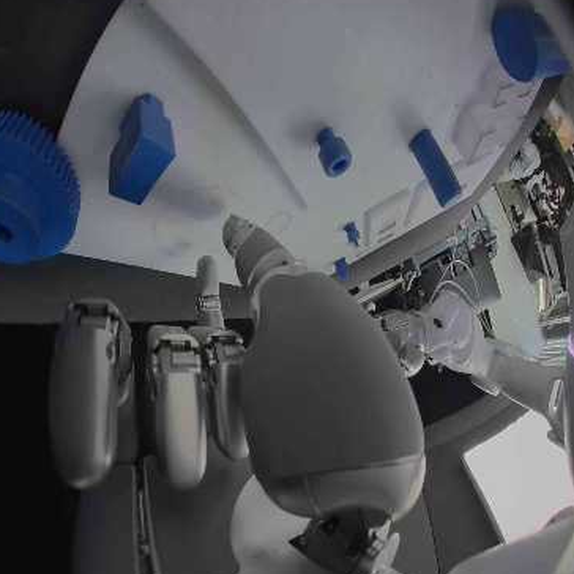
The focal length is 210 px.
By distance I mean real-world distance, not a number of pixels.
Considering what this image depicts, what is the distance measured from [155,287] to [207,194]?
113 millimetres

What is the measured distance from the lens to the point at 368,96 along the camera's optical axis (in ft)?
0.243

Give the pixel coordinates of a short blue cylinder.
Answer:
(432, 166)

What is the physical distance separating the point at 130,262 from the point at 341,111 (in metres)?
0.143

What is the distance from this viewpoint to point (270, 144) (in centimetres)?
8.0

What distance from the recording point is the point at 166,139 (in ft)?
0.164

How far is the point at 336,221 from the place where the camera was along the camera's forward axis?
20.5 cm

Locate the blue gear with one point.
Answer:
(18, 188)

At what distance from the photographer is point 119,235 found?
0.095m

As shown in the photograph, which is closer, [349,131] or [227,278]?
[349,131]

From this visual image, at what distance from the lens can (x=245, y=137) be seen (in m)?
0.086

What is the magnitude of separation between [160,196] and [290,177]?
0.066 meters

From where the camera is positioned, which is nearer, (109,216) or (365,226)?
(109,216)

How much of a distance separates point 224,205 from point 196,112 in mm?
57

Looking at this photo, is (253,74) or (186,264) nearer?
(253,74)

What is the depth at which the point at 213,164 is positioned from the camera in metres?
0.091

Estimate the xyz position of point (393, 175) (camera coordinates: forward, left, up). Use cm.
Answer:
(14.2, -8.0, 6.6)

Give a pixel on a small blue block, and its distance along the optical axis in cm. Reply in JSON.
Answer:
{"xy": [139, 147], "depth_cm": 4.2}

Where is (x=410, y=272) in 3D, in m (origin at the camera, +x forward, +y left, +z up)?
(1.417, -0.901, 0.096)

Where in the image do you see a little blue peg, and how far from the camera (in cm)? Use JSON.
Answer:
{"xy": [333, 153], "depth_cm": 8.0}

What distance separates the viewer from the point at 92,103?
40 millimetres
